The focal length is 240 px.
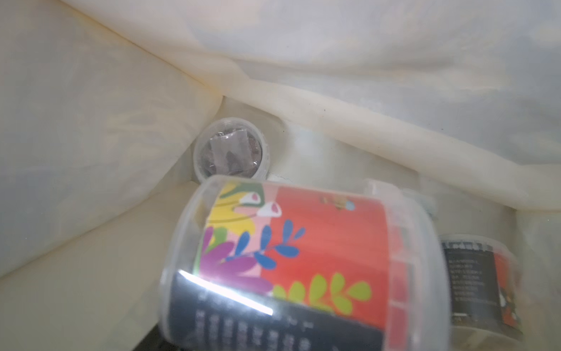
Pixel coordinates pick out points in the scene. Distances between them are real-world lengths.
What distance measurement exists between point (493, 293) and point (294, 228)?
0.199 m

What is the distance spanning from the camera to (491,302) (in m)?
0.174

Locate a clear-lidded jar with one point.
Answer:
(230, 153)

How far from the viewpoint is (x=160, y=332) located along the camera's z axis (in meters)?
0.074

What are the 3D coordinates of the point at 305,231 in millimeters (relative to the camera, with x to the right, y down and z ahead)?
(6, 13, 61)

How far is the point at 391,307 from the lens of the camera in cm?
5.2

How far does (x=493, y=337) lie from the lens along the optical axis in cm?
16.9

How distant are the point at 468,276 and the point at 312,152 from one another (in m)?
0.171

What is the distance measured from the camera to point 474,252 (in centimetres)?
19.0

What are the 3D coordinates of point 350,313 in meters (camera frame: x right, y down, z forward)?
(0.015, 0.028, 0.053)

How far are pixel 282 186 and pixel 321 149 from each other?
0.213 m

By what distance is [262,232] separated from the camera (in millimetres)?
61

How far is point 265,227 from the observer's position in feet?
0.202

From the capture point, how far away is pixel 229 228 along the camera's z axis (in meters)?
0.062

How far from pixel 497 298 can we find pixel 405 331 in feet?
0.600
